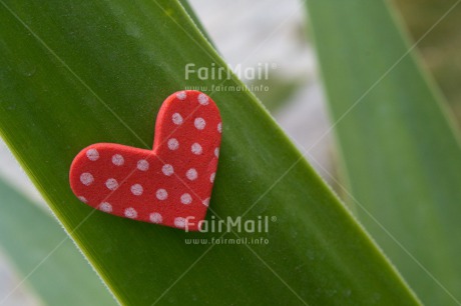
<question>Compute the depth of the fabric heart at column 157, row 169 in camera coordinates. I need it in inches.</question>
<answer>6.7 in</answer>
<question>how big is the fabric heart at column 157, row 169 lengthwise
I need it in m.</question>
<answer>0.027 m</answer>
